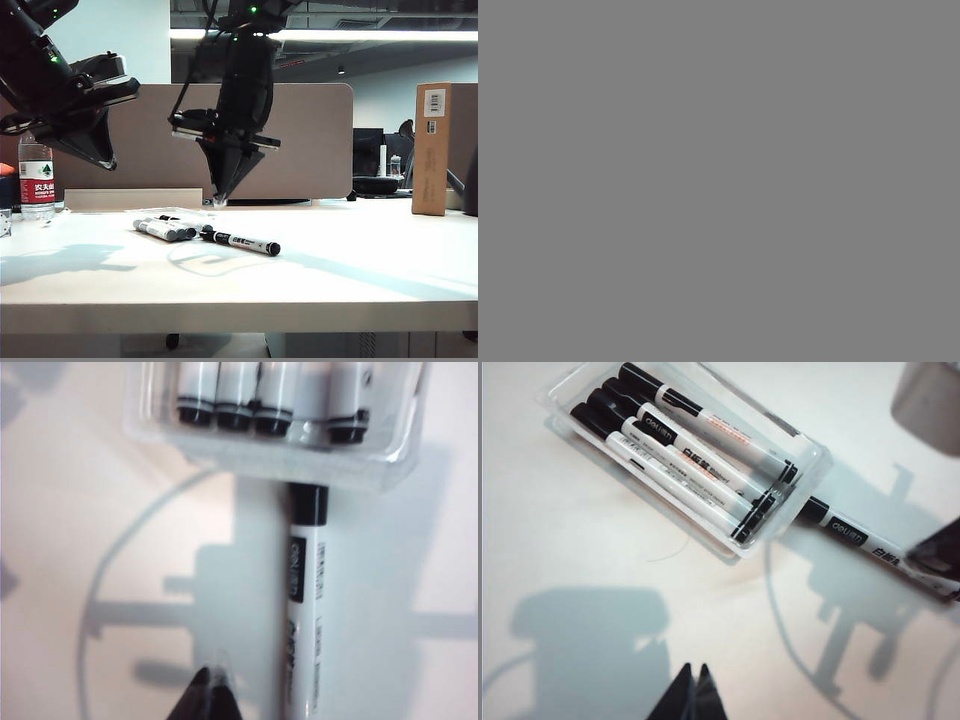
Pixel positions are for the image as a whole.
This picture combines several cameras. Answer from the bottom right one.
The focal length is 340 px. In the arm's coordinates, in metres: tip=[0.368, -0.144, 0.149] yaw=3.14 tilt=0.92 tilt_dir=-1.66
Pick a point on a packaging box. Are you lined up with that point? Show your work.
Packaging box: pixel (811, 449)
Spot straight below the gripper: (687, 682)
Error right in the picture ≈ 0.084 m
Error up in the picture ≈ 0.168 m
Picture right, in the arm's axes = (cos(yaw), sin(yaw)) = (cos(3.14), sin(3.14)) = (-1.000, 0.002)
Picture up, in the arm's axes = (-sin(yaw), cos(yaw)) = (-0.002, -1.000)
Move = error right × picture right + error up × picture up = 0.084 × (-1.000, 0.002) + 0.168 × (-0.002, -1.000) = (-0.084, -0.168) m
Target = tip + move = (0.368, -0.144) + (-0.084, -0.168) = (0.284, -0.312) m
Length of the move = √((-0.084)² + (-0.168)²) = 0.188 m
Lined up (within 0.02 m)? 0.188 ≥ 0.02, so no
